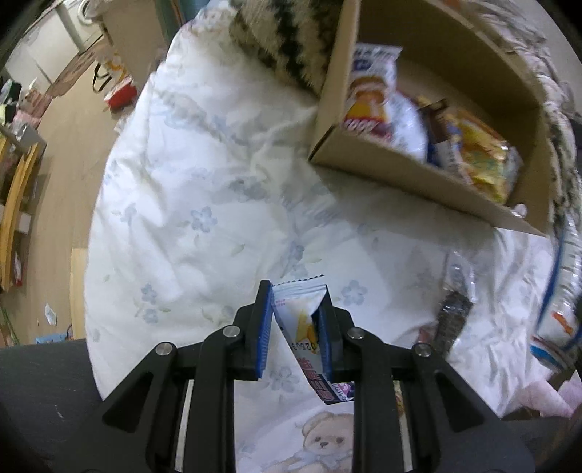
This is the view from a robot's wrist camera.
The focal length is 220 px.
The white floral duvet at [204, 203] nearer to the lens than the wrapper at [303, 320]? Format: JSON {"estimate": false}
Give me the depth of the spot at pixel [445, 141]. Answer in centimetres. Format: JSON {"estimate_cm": 14.4}
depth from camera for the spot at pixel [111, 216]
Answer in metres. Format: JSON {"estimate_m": 0.157}
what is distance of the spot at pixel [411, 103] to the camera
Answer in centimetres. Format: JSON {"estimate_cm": 15.0}
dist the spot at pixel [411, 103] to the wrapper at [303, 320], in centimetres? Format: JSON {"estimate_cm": 18.8}
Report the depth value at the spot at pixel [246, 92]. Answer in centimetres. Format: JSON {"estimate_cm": 19.9}
